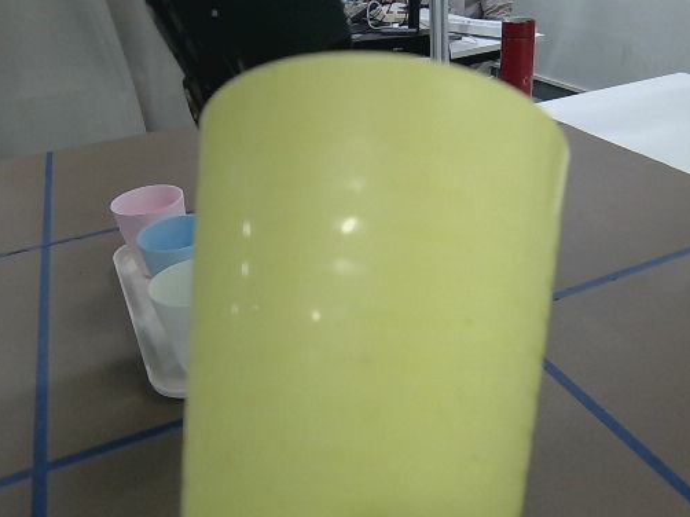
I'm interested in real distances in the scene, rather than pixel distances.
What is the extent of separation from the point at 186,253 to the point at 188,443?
1.570 ft

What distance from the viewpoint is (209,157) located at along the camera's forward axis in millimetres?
137

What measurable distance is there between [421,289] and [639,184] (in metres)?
0.788

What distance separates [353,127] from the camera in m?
0.117

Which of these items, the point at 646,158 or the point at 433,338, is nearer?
the point at 433,338

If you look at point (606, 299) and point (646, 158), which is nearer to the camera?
point (606, 299)

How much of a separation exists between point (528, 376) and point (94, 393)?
0.501 m

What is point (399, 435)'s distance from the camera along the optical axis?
0.117 m

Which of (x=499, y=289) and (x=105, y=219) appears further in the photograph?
(x=105, y=219)

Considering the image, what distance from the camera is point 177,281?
567mm

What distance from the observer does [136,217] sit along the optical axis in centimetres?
67.6

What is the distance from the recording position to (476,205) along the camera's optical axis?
120 millimetres

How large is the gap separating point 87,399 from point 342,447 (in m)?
0.491

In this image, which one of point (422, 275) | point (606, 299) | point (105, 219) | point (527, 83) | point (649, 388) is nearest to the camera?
point (422, 275)

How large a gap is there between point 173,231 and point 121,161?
468mm

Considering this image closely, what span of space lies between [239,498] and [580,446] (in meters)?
0.388

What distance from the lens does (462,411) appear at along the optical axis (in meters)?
0.121

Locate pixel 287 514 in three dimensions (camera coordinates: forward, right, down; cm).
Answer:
(11.9, -1.1, 4.8)

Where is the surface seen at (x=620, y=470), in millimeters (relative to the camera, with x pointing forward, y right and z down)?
(428, 187, 145)

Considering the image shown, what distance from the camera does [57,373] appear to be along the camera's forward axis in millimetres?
585

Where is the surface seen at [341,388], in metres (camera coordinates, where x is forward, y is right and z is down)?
(0.116, -0.001, 0.024)

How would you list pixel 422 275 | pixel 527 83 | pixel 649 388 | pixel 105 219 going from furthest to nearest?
pixel 527 83 → pixel 105 219 → pixel 649 388 → pixel 422 275

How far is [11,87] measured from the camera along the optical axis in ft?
5.215
